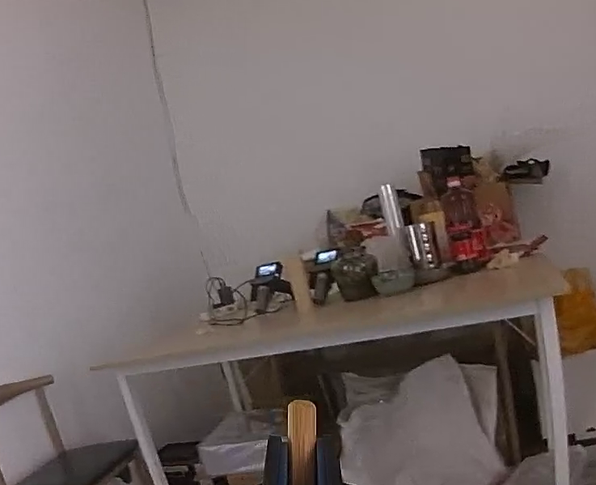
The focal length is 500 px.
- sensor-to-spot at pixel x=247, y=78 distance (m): 2.43
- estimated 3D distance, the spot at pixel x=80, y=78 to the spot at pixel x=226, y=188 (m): 0.94
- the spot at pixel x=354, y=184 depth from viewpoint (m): 2.21
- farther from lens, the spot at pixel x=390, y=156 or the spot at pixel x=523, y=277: spot at pixel x=390, y=156
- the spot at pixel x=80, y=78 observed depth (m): 2.15
